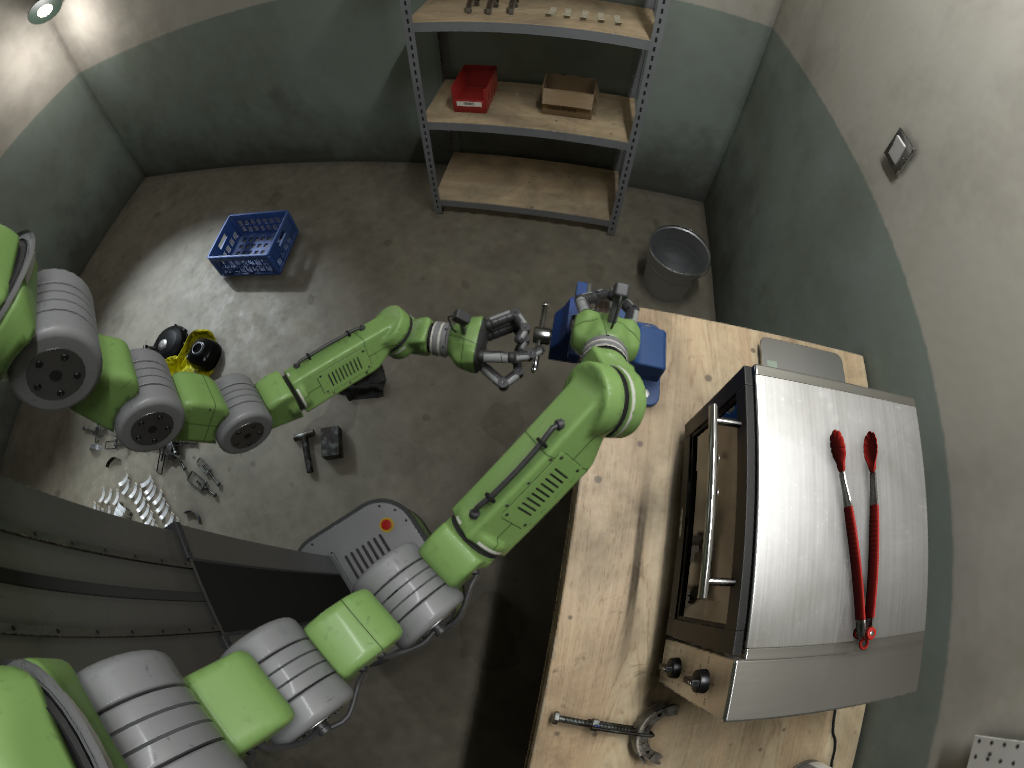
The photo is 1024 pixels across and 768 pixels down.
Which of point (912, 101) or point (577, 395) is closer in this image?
point (577, 395)

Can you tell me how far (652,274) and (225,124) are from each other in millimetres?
2633

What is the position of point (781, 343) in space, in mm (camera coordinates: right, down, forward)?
(554, -83, 823)

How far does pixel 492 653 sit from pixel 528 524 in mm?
1188

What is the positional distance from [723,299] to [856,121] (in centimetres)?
107.0

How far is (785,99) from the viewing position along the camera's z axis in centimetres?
122.2

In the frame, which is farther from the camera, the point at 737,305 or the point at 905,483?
the point at 737,305

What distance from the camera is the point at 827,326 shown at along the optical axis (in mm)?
1008

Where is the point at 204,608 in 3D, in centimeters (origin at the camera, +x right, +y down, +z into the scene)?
(-47.4, 34.6, 53.2)

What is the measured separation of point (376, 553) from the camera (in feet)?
4.215

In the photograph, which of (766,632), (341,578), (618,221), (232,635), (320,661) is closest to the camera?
(320,661)

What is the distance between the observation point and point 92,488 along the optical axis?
1.557m

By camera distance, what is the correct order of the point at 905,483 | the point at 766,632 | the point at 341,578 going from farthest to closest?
the point at 341,578, the point at 905,483, the point at 766,632

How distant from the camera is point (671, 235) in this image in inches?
73.22

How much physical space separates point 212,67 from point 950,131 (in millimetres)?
3067

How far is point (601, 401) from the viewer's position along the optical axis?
44.7 cm

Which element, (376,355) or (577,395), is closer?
(577,395)

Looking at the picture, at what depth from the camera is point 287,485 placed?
161.3 cm

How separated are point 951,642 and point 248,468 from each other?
2.176 metres

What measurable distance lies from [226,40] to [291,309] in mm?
1556

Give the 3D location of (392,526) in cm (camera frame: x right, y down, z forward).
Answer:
(-36.6, 43.7, 132.0)

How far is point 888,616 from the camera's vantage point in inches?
15.31

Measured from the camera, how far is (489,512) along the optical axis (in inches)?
17.93
